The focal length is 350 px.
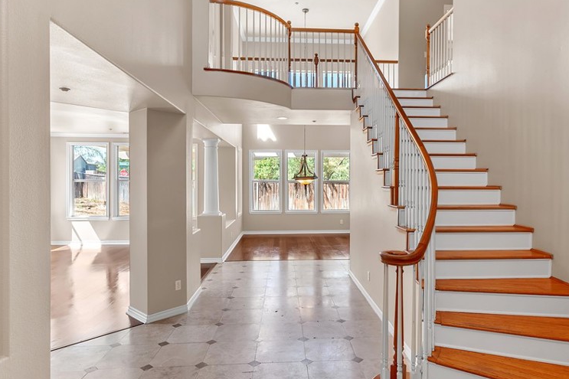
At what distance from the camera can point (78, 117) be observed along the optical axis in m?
6.02

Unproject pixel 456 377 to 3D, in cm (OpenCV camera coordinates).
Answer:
(117, 127, 231)

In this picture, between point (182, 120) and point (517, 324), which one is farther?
point (182, 120)

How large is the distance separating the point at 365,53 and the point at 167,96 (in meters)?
2.84

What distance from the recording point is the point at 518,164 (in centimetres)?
339

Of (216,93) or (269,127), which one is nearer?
(216,93)

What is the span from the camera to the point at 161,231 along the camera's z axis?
423 centimetres

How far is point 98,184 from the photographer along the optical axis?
913 centimetres

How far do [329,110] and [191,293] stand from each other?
345 cm

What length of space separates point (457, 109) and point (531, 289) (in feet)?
9.20

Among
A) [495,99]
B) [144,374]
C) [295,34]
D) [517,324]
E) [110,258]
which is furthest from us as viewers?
[295,34]

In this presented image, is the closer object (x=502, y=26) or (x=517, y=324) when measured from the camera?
(x=517, y=324)

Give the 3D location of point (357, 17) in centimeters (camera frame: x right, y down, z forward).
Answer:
(192, -453, 884)

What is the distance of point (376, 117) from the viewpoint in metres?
4.35

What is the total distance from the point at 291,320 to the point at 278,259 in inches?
119

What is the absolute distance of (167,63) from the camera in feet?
11.7

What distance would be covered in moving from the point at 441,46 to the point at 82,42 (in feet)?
17.2

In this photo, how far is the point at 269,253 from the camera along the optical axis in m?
7.76

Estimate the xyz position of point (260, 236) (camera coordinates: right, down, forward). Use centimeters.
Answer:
(-64, 131, 996)

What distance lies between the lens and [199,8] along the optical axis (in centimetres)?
441

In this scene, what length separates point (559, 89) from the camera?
2768mm

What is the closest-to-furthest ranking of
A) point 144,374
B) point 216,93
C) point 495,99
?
point 144,374
point 495,99
point 216,93

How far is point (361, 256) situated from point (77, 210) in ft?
24.8
